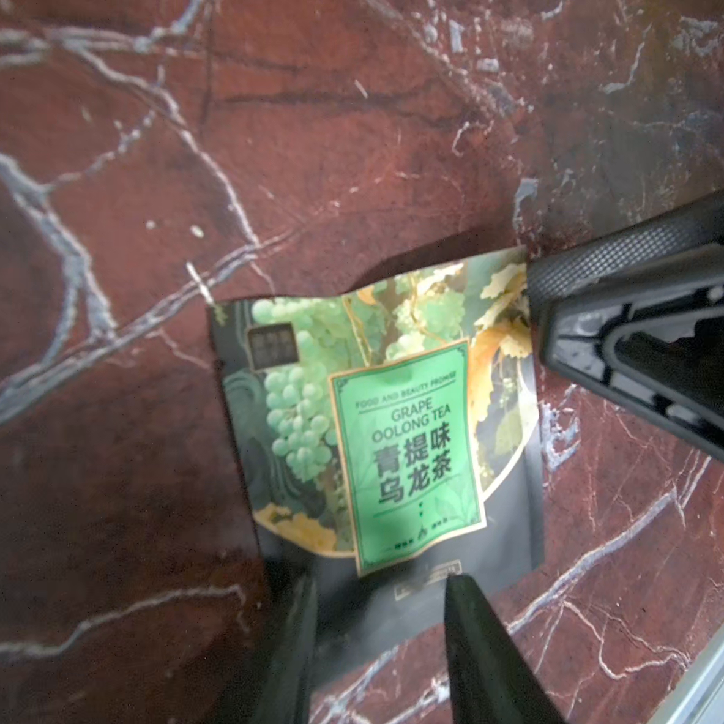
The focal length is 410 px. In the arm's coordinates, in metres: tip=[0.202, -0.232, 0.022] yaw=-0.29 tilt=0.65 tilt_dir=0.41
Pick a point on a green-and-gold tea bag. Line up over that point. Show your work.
Green-and-gold tea bag: pixel (384, 426)
Where the gripper would land: (365, 576)
Error right in the image ≈ 0.003 m
Error up in the image ≈ 0.036 m
Image right, in the arm's axes = (cos(yaw), sin(yaw)) = (cos(-0.29), sin(-0.29)) = (0.958, -0.286)
Image up, in the arm's axes = (-sin(yaw), cos(yaw)) = (0.286, 0.958)
Move = error right · image right + error up · image up = 0.003 · (0.958, -0.286) + 0.036 · (0.286, 0.958) = (0.013, 0.034) m
New position = tip + move = (0.202, -0.232) + (0.013, 0.034) = (0.215, -0.198) m
Length of the move = √(0.013² + 0.034²) = 0.036 m
Already lined up (within 0.02 m)? 0.036 ≥ 0.02, so no
